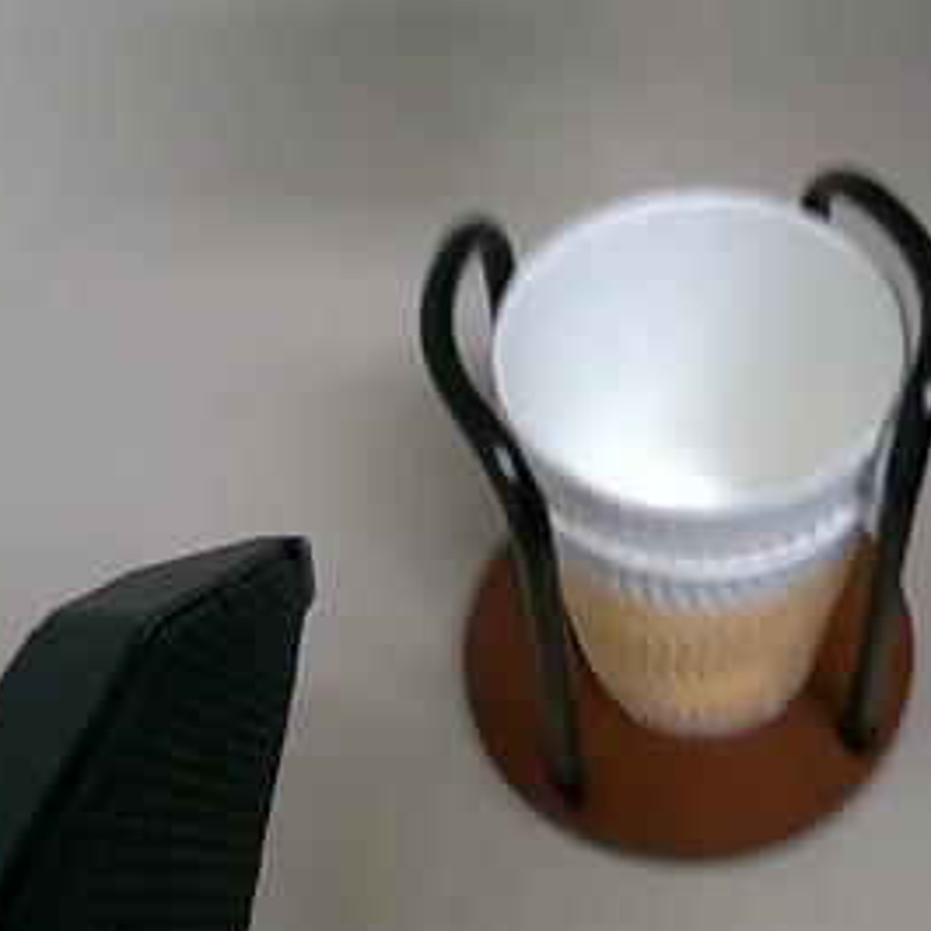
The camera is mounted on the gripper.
The holder lies at roughly 12.0 inches from the camera.
The top cup near (701, 344) is roughly 2.6 inches across.
The segment joining the holder near (614, 782) and the top cup near (701, 344) has a length of 4.3 inches.
The top cup near (701, 344) appears at a camera distance of 9.8 inches.
